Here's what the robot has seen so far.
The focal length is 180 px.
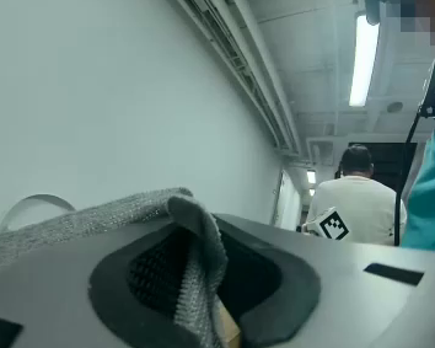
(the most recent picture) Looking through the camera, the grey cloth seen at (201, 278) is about 0.10 meters away.
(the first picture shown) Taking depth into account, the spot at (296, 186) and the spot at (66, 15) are 5.12 meters apart.
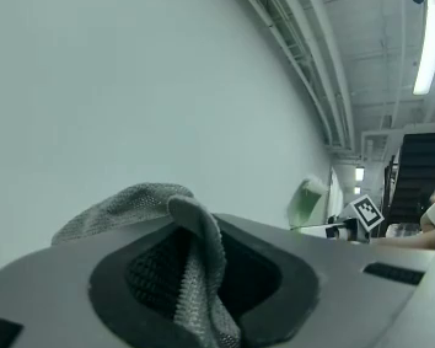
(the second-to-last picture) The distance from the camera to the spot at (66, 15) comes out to 0.50 meters.
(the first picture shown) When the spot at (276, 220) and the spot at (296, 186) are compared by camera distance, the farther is the spot at (296, 186).
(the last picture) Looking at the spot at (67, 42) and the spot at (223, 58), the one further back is the spot at (223, 58).
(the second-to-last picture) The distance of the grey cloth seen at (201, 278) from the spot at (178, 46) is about 1.47 meters.
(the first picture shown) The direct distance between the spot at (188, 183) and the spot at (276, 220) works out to 3.02 meters.
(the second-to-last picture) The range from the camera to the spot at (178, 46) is 1.14 meters.
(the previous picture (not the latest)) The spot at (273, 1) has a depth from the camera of 1.14 meters.
